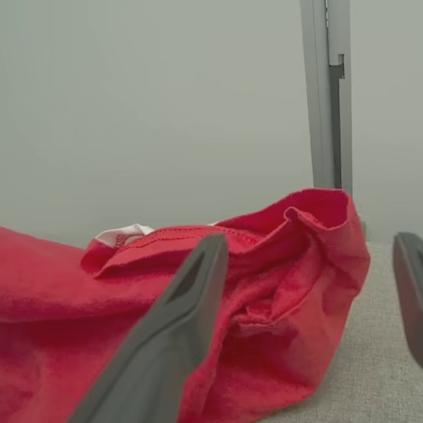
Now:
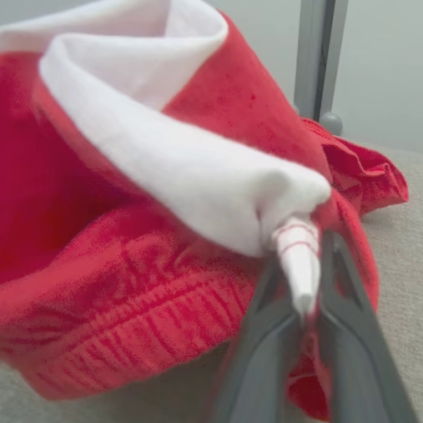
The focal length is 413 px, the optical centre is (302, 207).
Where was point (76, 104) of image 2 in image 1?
moved
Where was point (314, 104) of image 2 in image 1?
hidden
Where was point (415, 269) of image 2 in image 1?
out of view
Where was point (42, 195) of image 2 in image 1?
hidden
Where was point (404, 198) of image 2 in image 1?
out of view
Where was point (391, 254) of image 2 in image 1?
out of view
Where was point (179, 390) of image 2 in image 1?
out of view
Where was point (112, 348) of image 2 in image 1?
moved
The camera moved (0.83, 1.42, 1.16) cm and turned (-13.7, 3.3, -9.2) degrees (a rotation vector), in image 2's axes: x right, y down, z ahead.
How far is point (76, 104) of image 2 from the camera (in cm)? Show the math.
In image 1: it moved, so can't triangulate
Depth ≈ 8.7 cm
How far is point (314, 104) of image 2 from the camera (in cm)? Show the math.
In image 1: hidden, so can't triangulate
Depth ≈ 70.2 cm
